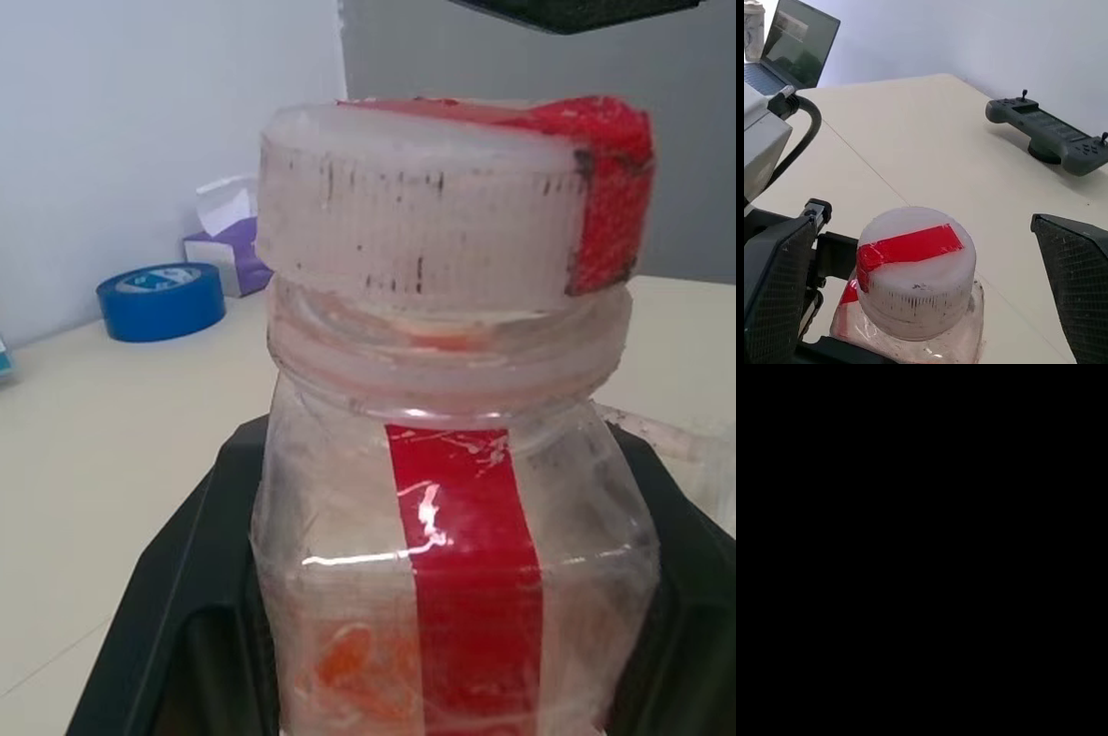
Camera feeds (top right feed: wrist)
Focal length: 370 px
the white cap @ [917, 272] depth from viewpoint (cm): 10.6
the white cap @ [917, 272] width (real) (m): 0.035
